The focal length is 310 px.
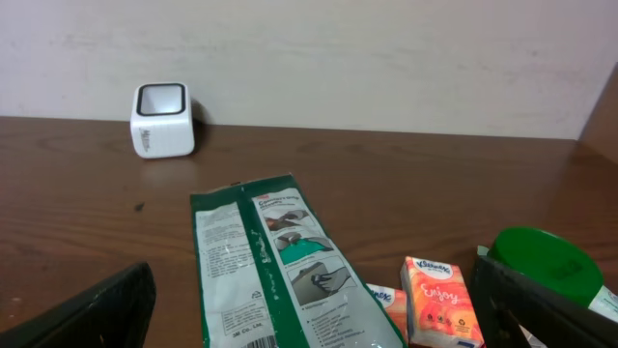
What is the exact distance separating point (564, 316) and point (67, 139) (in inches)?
26.25

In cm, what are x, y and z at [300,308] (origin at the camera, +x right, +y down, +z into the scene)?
(-0.4, 10.5, 24.2)

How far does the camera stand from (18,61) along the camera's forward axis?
567mm

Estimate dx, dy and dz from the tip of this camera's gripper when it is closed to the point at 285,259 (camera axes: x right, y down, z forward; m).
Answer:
(-0.019, 0.045, 0.194)

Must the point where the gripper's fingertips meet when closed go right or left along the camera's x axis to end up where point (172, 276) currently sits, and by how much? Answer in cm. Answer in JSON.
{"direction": "left", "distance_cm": 12.7}

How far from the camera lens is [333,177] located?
46.2cm

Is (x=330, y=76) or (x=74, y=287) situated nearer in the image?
(x=74, y=287)

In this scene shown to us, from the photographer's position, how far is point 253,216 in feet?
1.166

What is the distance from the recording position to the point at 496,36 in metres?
0.522

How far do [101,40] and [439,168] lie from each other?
617 millimetres

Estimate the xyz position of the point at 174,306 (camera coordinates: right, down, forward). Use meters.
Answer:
(-0.114, 0.116, 0.270)

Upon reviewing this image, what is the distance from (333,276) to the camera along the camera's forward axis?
10.52 inches

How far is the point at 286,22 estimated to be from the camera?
0.523m

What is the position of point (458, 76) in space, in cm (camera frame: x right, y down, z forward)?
(27.3, -17.2, 55.9)

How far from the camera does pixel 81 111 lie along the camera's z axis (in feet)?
2.013

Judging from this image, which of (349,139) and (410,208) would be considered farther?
(349,139)

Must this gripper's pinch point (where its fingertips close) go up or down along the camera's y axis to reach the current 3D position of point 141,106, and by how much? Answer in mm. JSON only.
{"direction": "up", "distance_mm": 137}

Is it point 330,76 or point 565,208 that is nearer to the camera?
point 565,208

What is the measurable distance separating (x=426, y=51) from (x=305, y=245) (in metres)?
0.420

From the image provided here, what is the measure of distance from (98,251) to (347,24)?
1.566 feet

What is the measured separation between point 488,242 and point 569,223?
12.8 cm

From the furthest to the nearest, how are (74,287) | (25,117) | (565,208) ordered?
(25,117)
(565,208)
(74,287)

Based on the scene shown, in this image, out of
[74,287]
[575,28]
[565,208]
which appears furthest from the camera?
[575,28]

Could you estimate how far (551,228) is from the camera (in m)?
0.382

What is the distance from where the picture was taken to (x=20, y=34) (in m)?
0.543

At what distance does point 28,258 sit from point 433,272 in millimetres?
391

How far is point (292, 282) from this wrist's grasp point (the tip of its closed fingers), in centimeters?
18.0
